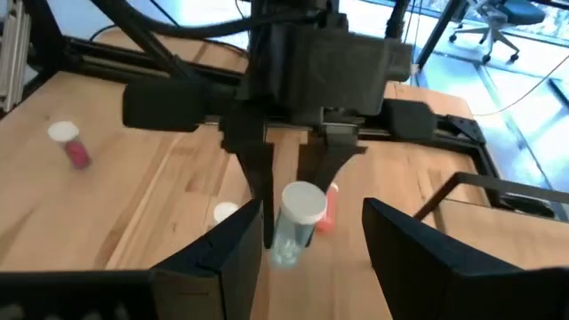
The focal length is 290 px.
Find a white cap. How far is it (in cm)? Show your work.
Pixel: (303, 204)
Opposite edges: (303, 181), (303, 224)
Size in pixels = 224 − 181 = 43 px
True size ≈ 2.4 cm
Depth = focal length × true size / size in pixels = 290 × 2.4 / 43 = 16.2 cm
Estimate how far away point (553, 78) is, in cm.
269.4
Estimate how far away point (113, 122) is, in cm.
42.1
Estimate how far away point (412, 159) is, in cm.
47.8
